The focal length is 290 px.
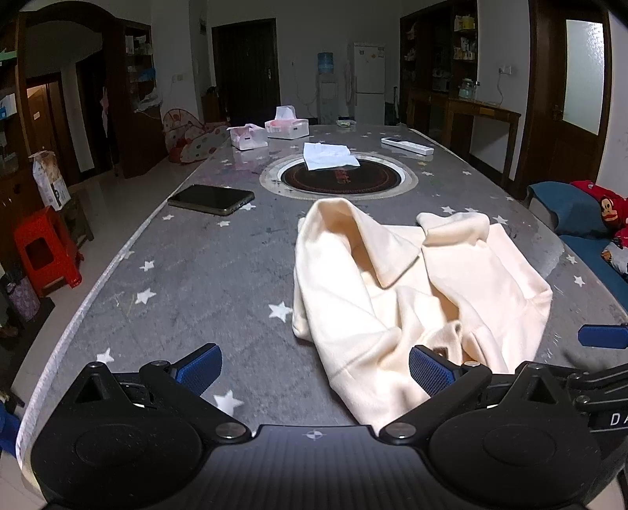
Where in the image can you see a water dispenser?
[325,91]

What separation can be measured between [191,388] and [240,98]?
5.08m

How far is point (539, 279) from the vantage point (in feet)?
0.83

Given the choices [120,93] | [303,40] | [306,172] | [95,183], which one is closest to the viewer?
[306,172]

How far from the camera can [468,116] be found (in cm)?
249.6

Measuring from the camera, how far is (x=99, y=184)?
10.216 ft

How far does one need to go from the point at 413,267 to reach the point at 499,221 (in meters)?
0.23

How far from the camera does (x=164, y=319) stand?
259mm

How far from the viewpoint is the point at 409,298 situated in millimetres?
234

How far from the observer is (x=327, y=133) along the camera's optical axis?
2.892 ft

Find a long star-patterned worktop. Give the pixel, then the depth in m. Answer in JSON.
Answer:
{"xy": [188, 290], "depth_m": 0.292}

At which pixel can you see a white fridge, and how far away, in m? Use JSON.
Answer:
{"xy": [368, 84], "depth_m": 3.753}

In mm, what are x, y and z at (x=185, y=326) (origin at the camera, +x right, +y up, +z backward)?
(-122, -47, -251)

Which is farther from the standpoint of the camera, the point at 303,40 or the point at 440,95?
the point at 303,40

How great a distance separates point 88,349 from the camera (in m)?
0.22

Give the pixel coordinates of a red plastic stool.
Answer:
[45,251]

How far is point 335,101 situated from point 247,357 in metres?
4.98

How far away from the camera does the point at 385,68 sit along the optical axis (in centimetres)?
381.0

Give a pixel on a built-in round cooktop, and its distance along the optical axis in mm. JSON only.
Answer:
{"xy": [339, 181], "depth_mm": 534}

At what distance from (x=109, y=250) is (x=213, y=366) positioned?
2.14m

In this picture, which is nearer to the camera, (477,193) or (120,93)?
(477,193)

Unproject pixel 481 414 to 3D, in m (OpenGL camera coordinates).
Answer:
(0.041, -0.035, -0.058)
